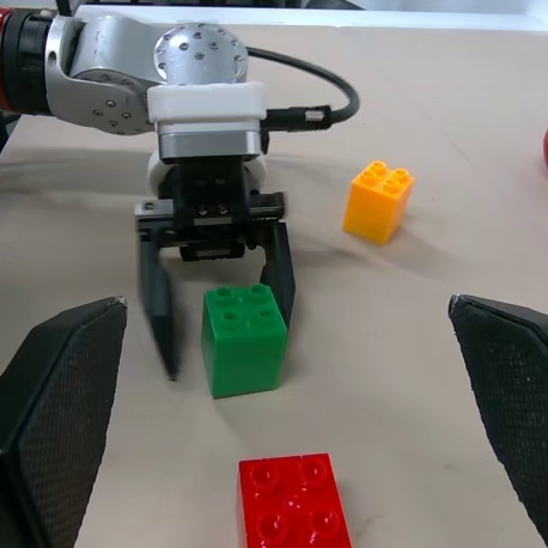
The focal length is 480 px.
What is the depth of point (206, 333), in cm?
22.5
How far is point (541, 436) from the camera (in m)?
0.07
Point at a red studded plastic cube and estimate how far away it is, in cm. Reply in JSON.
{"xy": [292, 516], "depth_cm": 15.9}
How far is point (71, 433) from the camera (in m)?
0.07
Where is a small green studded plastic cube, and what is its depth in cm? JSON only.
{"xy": [244, 338], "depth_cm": 20.6}
